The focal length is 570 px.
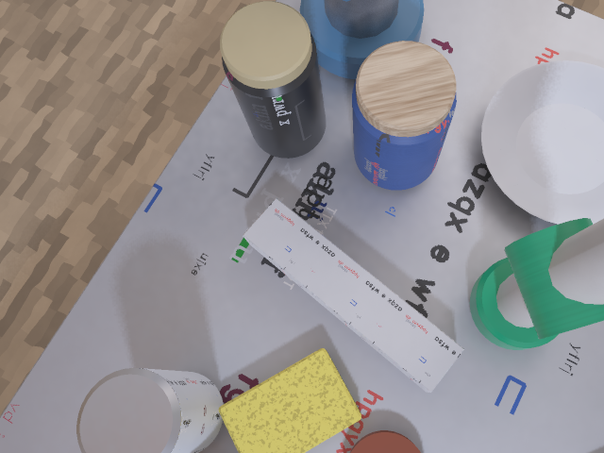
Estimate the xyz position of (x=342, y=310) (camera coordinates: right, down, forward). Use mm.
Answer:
(32, 66, 447)

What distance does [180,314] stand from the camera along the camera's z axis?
1.632 feet

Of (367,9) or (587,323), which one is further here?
(367,9)

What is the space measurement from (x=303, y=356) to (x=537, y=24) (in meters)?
0.384

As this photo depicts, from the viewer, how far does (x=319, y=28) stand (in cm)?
52.0

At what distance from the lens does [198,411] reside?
0.398m

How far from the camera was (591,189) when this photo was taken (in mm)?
485

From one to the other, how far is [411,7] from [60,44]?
1106mm

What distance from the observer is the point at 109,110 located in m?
1.312

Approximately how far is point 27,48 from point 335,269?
122.5cm

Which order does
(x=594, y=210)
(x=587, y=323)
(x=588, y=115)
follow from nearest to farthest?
(x=587, y=323) → (x=594, y=210) → (x=588, y=115)

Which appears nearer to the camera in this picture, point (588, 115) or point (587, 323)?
point (587, 323)

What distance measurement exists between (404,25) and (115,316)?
14.31 inches

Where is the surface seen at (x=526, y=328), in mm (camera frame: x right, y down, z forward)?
(173, 79, 430)

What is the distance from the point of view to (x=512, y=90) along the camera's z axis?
0.504 metres

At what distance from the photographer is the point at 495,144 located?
49.4 cm

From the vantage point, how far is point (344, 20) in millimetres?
493
